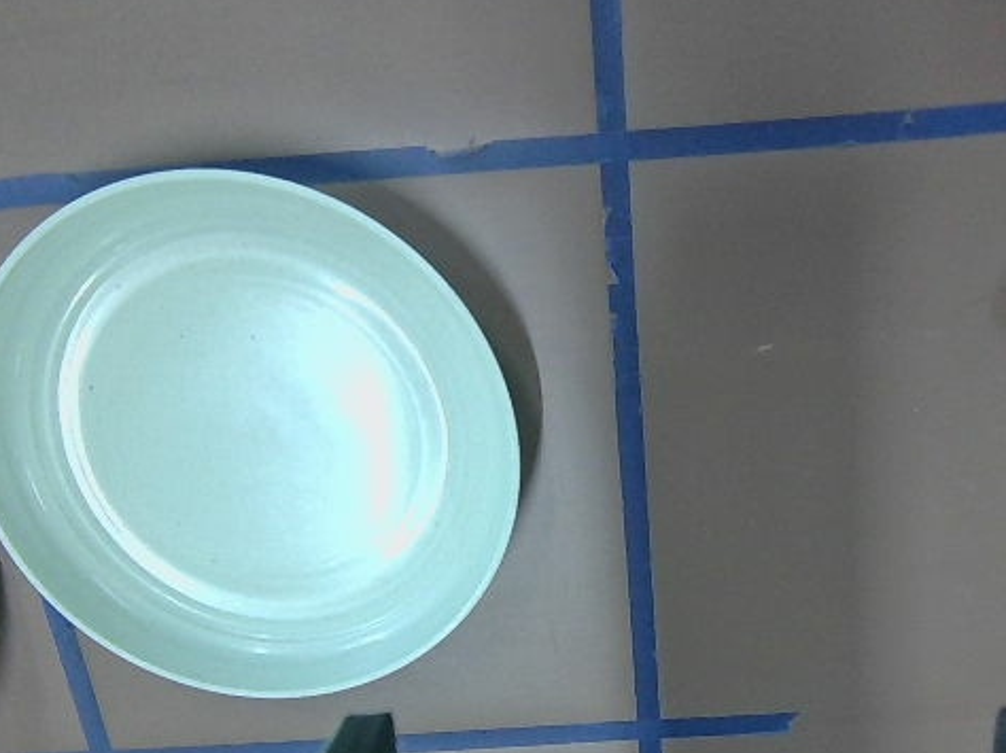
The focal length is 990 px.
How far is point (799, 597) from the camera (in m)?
0.40
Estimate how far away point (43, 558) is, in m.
0.37
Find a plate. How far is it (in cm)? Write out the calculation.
Pixel: (245, 452)
Opposite edges: (26, 238), (450, 626)
Size in the image = sqrt((450 - 26)**2 + (626 - 238)**2) = 575 px
Actual size ~ 19.5 cm
Depth = focal length * actual size / size in the image = 990 * 19.5 / 575 = 33.6 cm
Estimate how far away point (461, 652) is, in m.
0.41
